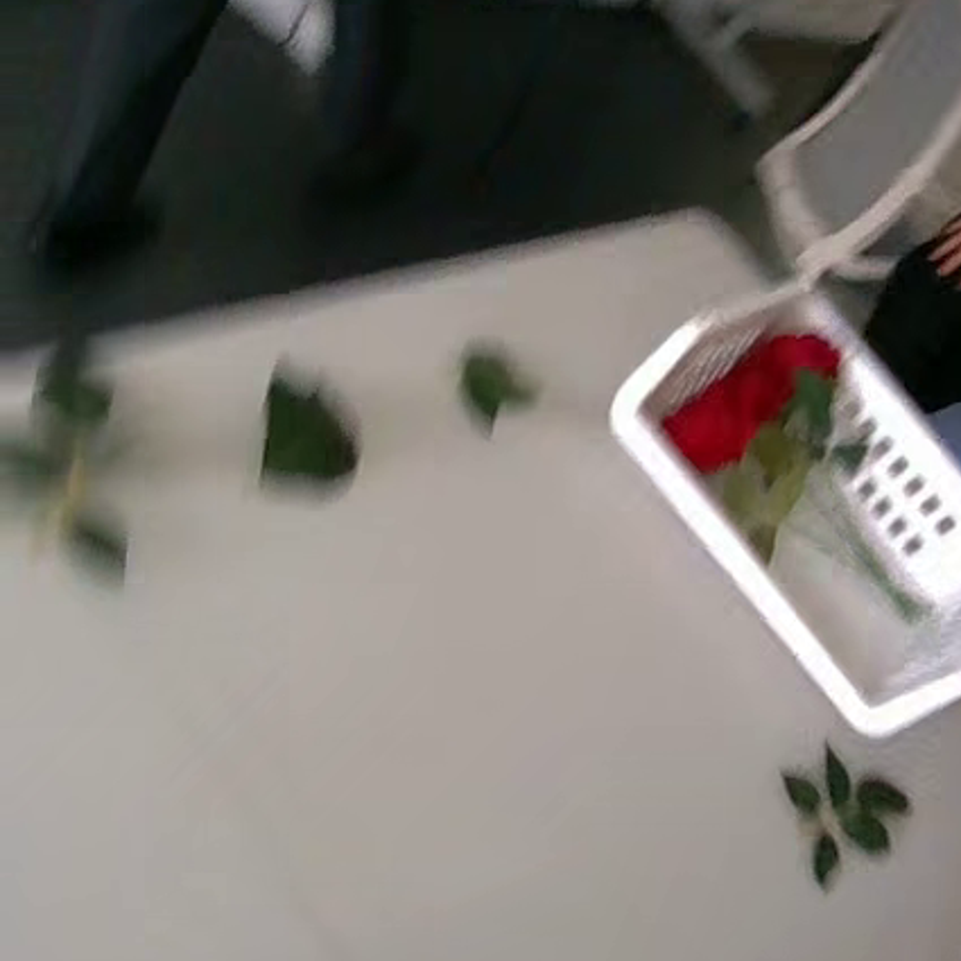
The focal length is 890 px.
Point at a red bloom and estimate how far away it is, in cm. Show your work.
Pixel: (724, 419)
Edges: (732, 369), (772, 418)
Size in the image = sqrt((772 - 732)^2 + (418 - 369)^2) = 63 px
Physical size: about 6.1 cm
Distance = focal length * physical size / size in the image = 890 * 6.1 / 63 = 86.2 cm
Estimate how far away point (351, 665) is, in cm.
55.0
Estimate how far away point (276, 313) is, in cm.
65.6
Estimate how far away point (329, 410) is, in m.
0.606
